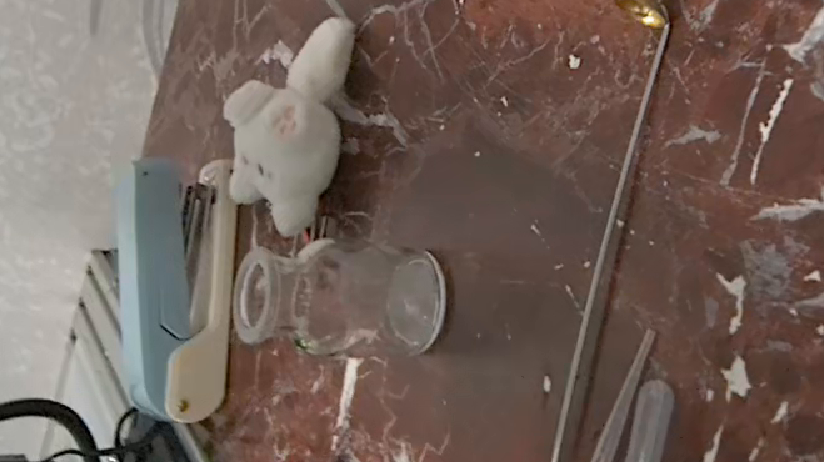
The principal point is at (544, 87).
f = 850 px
Determine the 3D coordinates of the small jar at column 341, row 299 in the camera frame, defined as x right, y down, z forward, and express them in inches.
(-2.9, 2.8, 13.4)

